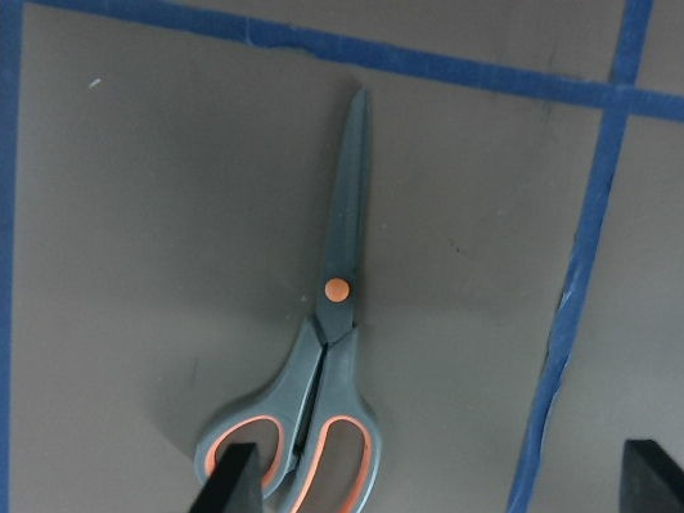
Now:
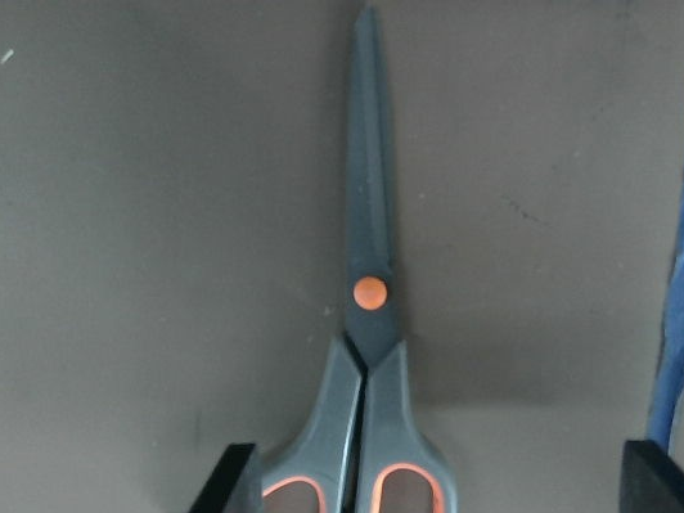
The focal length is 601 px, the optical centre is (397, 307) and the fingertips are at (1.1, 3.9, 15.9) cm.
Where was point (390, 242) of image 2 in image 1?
[356, 255]
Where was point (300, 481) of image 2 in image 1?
[266, 419]
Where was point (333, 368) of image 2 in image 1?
[302, 340]
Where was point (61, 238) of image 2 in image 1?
[113, 220]
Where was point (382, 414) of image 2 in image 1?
[334, 378]
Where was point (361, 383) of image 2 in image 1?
[321, 353]
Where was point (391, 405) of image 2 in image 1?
[342, 373]
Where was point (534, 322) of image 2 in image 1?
[455, 326]
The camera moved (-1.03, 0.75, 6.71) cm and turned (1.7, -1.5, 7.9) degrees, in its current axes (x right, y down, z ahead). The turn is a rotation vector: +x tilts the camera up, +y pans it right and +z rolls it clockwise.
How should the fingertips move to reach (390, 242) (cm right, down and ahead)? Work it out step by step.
Match in image 1: (356, 255)
Lens distortion: small
Without the rotation = (356, 255) rotated by (-1.7, 1.5, -7.9) degrees = (366, 278)
Parallax in y = 278 - 242 = 36 px
Pixels from centre = 278 - 307 = -29 px
Depth = (focal length × move down - pixels from centre × move ahead) / parallax = (601 × 0.75 - (-29) × 6.71) / 36 = (450.75 - (-194.59)) / 36 = 645.34 / 36 = 17.9 cm
Right of the camera = (x - centre x) × depth / focal length = (390 - 397) × 17.9 / 601 = -0.2 cm
Down from the camera = (y - centre y) × depth / focal length = (242 - 307) × 17.9 / 601 = -1.9 cm
Offset = (right, down, depth) - fingertips = (-0.2, -1.9, 17.9) - (1.1, 3.9, 15.9) = (-1.3, -5.8, 2.0) cm
If I closed now, would that point be between the fingertips? no
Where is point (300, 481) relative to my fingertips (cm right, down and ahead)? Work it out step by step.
Match in image 1: (266, 419)
Lens distortion: small
Without the rotation = (266, 419) rotated by (-1.7, 1.5, -7.9) degrees = (299, 453)
Parallax in y = 453 - 481 = -28 px
Pixels from centre = 453 - 307 = 146 px
Depth = (focal length × move down - pixels from centre × move ahead) / parallax = (601 × 0.75 - 146 × 6.71) / (-28) = (450.75 - 979.66) / (-28) = -528.91 / (-28) = 18.9 cm
Right of the camera = (x - centre x) × depth / focal length = (300 - 397) × 18.9 / 601 = -3.1 cm
Down from the camera = (y - centre y) × depth / focal length = (481 - 307) × 18.9 / 601 = 5.5 cm
Offset = (right, down, depth) - fingertips = (-3.1, 5.5, 18.9) - (1.1, 3.9, 15.9) = (-4.2, 1.6, 3.0) cm
If I closed now, would that point be between the fingertips? no
